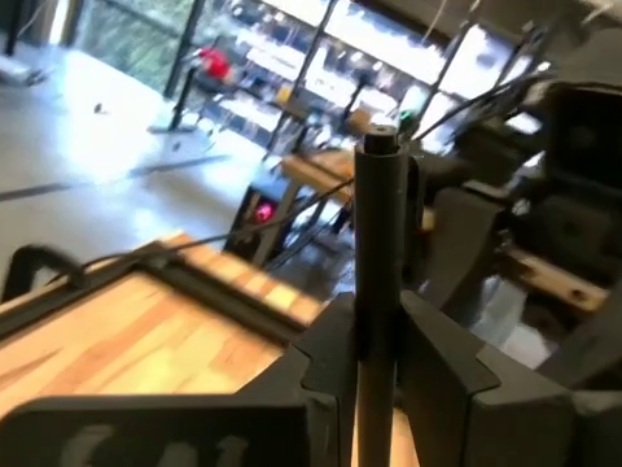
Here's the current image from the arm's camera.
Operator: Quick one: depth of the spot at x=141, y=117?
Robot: Looks like 162.2 inches.
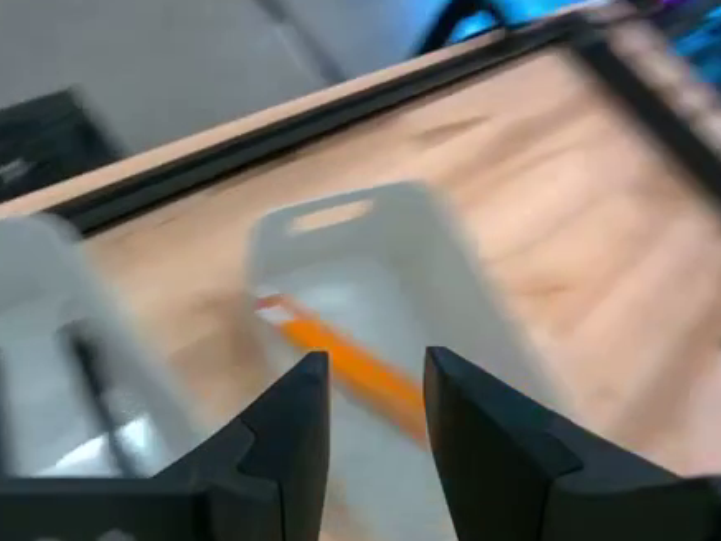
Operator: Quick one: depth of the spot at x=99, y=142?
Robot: Looks like 26.2 inches.
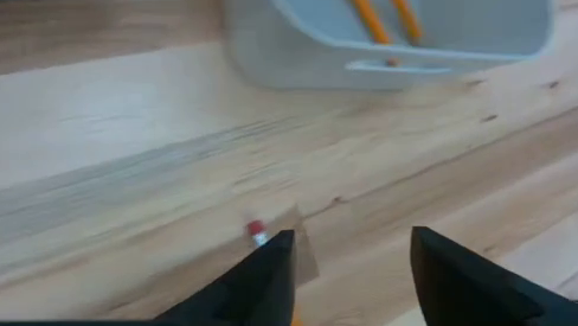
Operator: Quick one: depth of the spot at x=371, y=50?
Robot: Looks like 5.2 inches.
